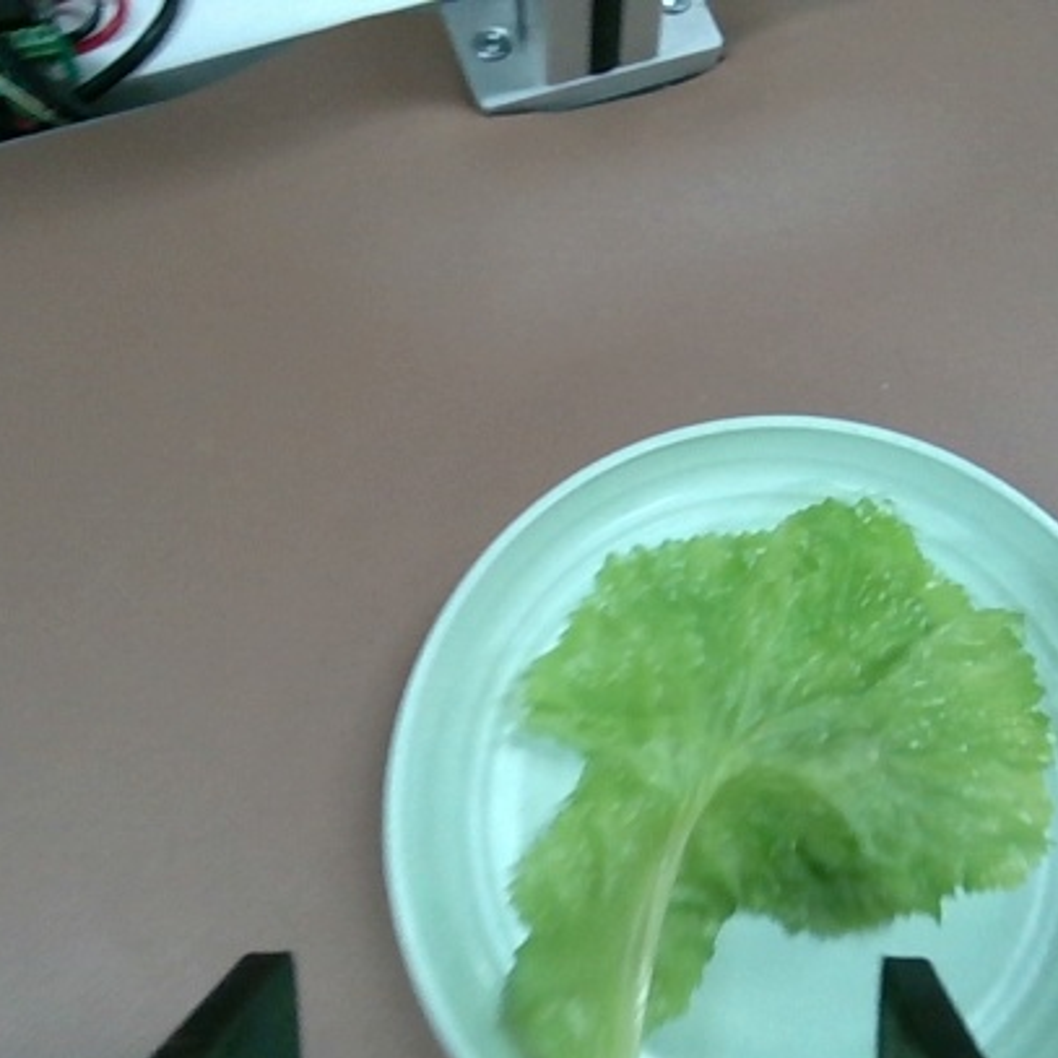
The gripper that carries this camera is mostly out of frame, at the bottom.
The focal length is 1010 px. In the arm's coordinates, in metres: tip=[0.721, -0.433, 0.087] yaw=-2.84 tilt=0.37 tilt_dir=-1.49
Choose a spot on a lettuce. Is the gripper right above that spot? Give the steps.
Lettuce: at (788, 768)
Where the gripper would land: (582, 986)
Error right in the image ≈ 0.050 m
Error up in the image ≈ 0.049 m
Image right, in the arm's axes = (cos(yaw), sin(yaw)) = (cos(-2.84), sin(-2.84)) = (-0.955, -0.297)
Image up, in the arm's axes = (-sin(yaw), cos(yaw)) = (0.297, -0.955)
Move = error right · image right + error up · image up = 0.050 · (-0.955, -0.297) + 0.049 · (0.297, -0.955) = (-0.033, -0.062) m
Goal = tip + move = (0.721, -0.433) + (-0.033, -0.062) = (0.688, -0.495) m
Length of the move = √((-0.033)² + (-0.062)²) = 0.070 m
Lined up (within 0.02 m)? 0.070 ≥ 0.02, so no
